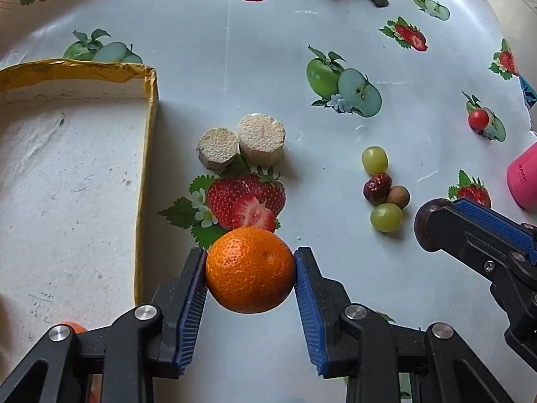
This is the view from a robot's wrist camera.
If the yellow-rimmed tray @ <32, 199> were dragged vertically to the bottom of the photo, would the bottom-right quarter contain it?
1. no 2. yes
1. no
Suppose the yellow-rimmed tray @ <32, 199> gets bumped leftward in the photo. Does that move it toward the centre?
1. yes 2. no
2. no
